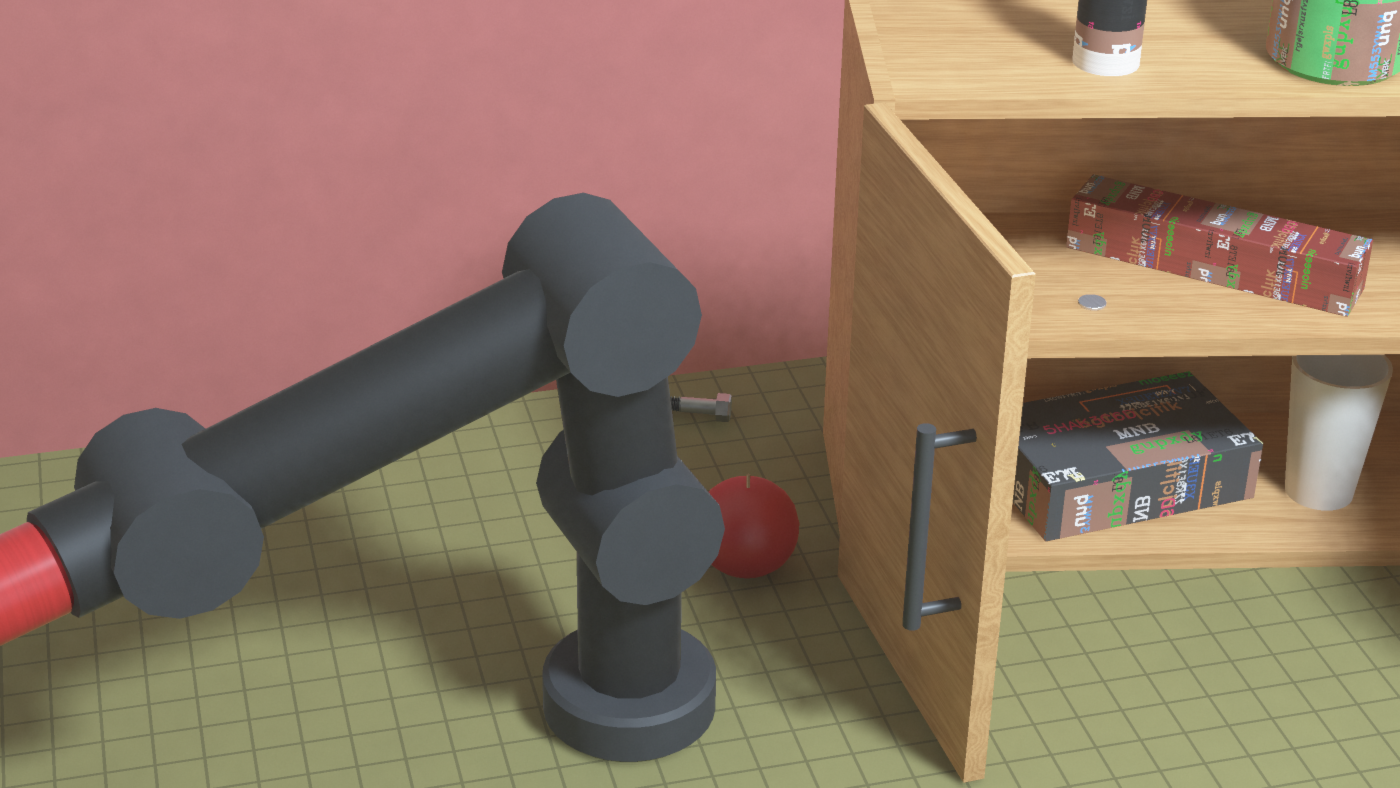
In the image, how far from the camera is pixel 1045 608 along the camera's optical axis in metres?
1.64

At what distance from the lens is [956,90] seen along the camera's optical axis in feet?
4.89

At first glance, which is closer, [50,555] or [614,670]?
[50,555]

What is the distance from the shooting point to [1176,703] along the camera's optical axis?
1.55 meters

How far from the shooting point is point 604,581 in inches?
55.75

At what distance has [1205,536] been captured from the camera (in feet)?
5.55

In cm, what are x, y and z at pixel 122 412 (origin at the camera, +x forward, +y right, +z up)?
(218.9, -52.7, -1.7)

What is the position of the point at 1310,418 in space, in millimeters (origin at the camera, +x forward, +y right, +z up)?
(1681, 428, -17)

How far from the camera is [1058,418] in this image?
172.9cm

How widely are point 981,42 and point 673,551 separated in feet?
1.30

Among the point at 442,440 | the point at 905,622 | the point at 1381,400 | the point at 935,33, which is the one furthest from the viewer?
the point at 442,440

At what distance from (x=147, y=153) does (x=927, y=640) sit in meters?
0.91

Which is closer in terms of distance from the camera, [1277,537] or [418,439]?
[418,439]

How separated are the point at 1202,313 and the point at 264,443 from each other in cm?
64.7

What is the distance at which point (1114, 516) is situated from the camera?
1692 mm

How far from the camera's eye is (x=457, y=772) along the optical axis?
4.879 feet

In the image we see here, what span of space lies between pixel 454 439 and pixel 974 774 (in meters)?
0.52
